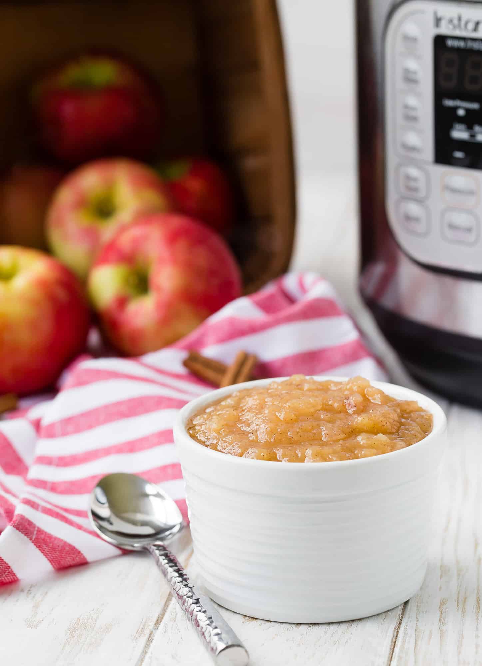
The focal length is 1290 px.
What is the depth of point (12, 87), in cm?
80.1
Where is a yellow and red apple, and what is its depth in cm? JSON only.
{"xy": [161, 281], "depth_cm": 66.9}
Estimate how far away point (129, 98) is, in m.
0.79
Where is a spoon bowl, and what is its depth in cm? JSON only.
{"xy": [133, 512], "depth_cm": 48.5}
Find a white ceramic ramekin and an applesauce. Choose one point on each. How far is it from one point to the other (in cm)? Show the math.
White ceramic ramekin: pixel (311, 524), depth ≈ 41.1 cm
Applesauce: pixel (311, 421), depth ≈ 43.3 cm
Difference across the image ≈ 3.1 cm
Depth difference = 43.3 - 41.1 = 2.2 cm
Total distance = √(difference across the image² + depth difference²) = √(3.1² + 2.2²) = 3.8 cm
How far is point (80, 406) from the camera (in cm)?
57.3
